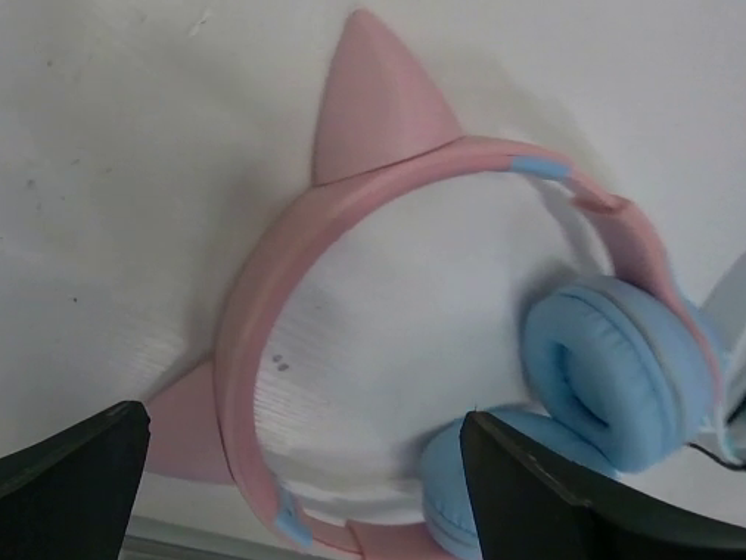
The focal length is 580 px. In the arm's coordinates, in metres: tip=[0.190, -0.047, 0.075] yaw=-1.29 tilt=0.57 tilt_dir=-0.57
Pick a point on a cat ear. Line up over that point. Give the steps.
Cat ear: at (388, 115)
Where the gripper would land: (248, 347)
Offset right in the image ≈ 0.052 m
Offset up in the image ≈ 0.064 m
Image right, in the arm's axes = (cos(yaw), sin(yaw)) = (cos(-1.29), sin(-1.29)) = (0.277, -0.961)
Image up, in the arm's axes = (-sin(yaw), cos(yaw)) = (0.961, 0.277)
Move = offset right × image right + offset up × image up = 0.052 × (0.277, -0.961) + 0.064 × (0.961, 0.277) = (0.076, -0.032) m
New position = tip + move = (0.190, -0.047) + (0.076, -0.032) = (0.266, -0.079) m
Length of the move = √(0.076² + (-0.032)²) = 0.082 m
Lined up to begin with (within 0.02 m)? 0.082 ≥ 0.02, so no
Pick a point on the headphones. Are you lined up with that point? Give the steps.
Headphones: at (621, 355)
Where the gripper would land: (248, 347)
Offset right in the image ≈ 0.131 m
Offset up in the image ≈ -0.016 m
Image right, in the arm's axes = (cos(yaw), sin(yaw)) = (cos(-1.29), sin(-1.29)) = (0.277, -0.961)
Image up, in the arm's axes = (-sin(yaw), cos(yaw)) = (0.961, 0.277)
Move = offset right × image right + offset up × image up = 0.131 × (0.277, -0.961) + (-0.016) × (0.961, 0.277) = (0.021, -0.130) m
New position = tip + move = (0.190, -0.047) + (0.021, -0.130) = (0.211, -0.177) m
Length of the move = √(0.021² + (-0.130)²) = 0.132 m
Lined up (within 0.02 m)? 0.132 ≥ 0.02, so no
